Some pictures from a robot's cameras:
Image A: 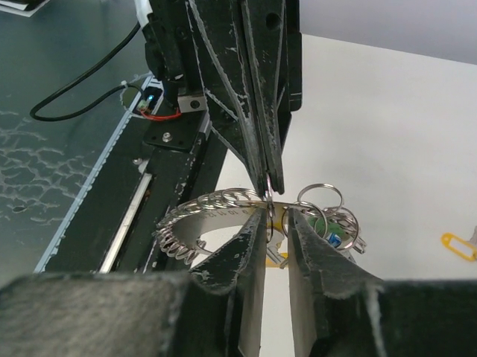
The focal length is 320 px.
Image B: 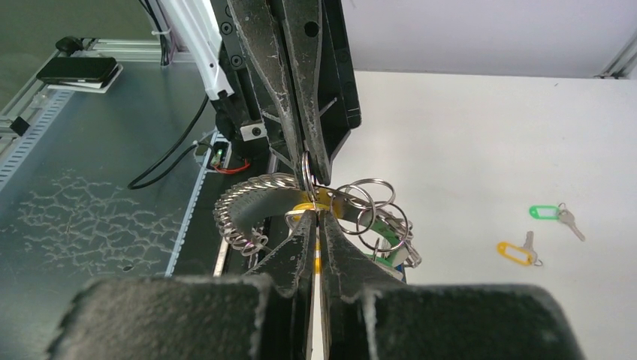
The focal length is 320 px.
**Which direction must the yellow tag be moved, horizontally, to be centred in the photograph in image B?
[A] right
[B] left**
B

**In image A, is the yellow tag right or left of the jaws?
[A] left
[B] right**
B

